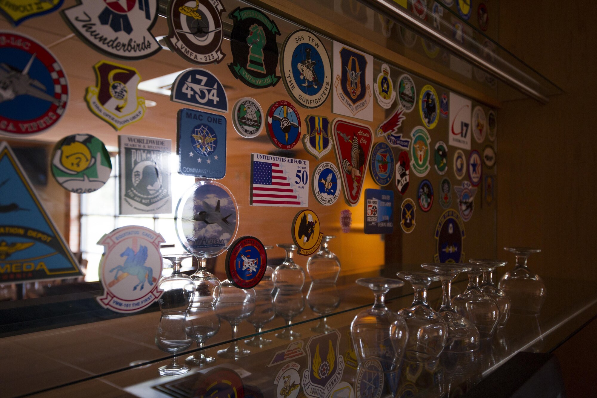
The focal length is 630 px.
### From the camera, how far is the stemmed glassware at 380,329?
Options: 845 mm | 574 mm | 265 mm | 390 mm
845 mm

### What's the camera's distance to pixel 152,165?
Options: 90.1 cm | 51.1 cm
90.1 cm

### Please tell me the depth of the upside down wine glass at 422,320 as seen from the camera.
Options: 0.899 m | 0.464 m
0.899 m

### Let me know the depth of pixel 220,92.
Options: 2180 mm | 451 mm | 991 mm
991 mm

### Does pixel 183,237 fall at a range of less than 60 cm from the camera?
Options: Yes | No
No

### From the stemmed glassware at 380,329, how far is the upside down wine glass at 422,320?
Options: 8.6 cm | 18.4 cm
8.6 cm

